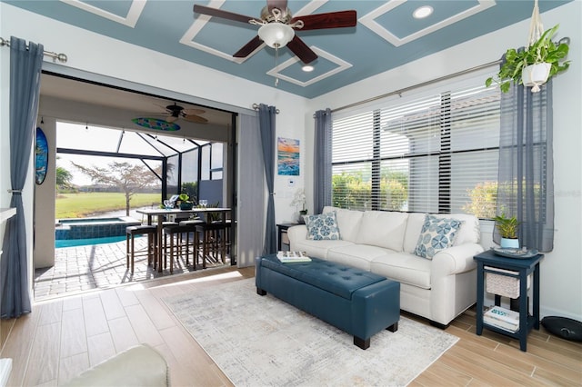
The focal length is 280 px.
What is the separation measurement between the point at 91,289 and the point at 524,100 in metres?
5.13

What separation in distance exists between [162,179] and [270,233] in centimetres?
650

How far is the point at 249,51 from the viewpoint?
2.71 metres

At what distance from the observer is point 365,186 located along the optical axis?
4.41 m

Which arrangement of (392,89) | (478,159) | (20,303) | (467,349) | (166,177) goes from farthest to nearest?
(166,177)
(392,89)
(478,159)
(20,303)
(467,349)

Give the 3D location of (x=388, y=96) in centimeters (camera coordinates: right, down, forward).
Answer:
(140, -139, 404)

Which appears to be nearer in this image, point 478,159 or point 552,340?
point 552,340

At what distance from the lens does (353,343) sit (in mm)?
2189

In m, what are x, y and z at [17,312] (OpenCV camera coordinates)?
(-2.53, 1.11, 2.61)

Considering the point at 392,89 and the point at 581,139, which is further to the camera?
the point at 392,89

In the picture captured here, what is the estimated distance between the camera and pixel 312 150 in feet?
16.9

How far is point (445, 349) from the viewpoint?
2.15 m

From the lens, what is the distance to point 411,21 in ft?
9.39

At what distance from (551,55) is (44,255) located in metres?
6.60

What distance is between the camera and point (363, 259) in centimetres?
297

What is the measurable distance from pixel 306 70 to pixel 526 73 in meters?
2.57

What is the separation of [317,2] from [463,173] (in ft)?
7.97

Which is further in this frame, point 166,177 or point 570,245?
point 166,177

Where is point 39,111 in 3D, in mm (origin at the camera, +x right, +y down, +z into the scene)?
(-4113, -1346, 4602)

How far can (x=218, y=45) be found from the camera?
342 centimetres

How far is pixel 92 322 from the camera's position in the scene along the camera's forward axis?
8.36ft

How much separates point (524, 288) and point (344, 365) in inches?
59.7

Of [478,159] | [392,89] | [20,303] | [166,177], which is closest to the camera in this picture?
[20,303]
